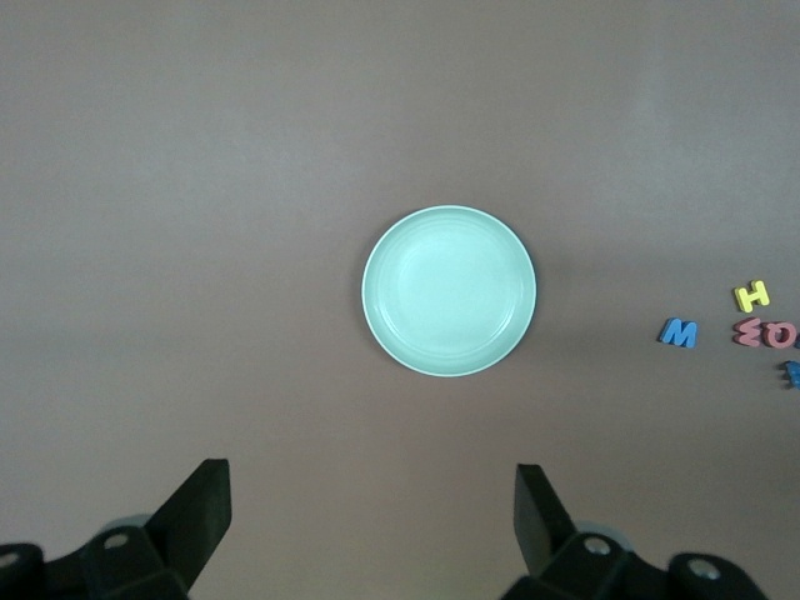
Q1. Along the viewing direction, how far away is the pale mint green plate at 448,288?
A1. 0.577 m

Q2. I'd like to know the width of the pale mint green plate at 448,288.
A2. 0.198 m

